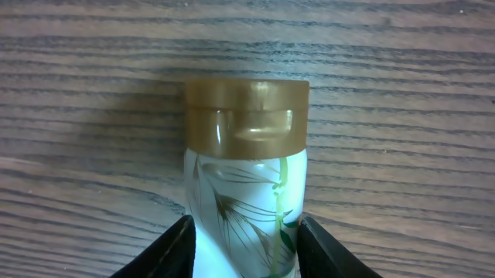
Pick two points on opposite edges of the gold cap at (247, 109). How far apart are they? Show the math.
Physical size ≈ 2.9 cm
Edge pixels: (247, 79), (247, 158)
Size in the image = 158 - 79 = 79 px
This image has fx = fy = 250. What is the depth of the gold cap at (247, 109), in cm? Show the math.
Distance from the camera = focal length · physical size / size in the image = 250 · 2.9 / 79 = 9.2 cm
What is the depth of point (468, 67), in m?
0.13
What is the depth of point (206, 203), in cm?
9.6
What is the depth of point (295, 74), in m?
0.13
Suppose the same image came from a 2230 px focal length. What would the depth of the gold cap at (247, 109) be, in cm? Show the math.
Distance from the camera = focal length · physical size / size in the image = 2230 · 2.9 / 79 = 81.9 cm
